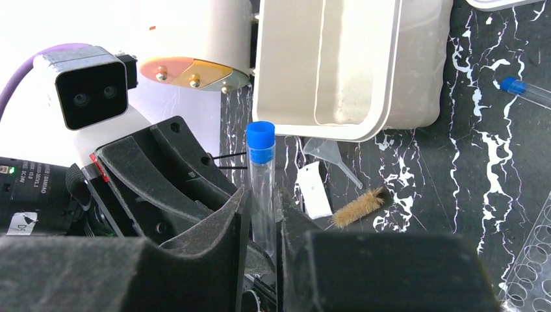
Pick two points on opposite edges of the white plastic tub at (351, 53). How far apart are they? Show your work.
Actual span: about 22.7 cm
Edges: (256, 70), (442, 70)
Span in the image = 442 - 256 = 186 px
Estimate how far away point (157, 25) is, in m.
0.526
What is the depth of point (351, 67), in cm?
43.6
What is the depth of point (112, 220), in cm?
18.0
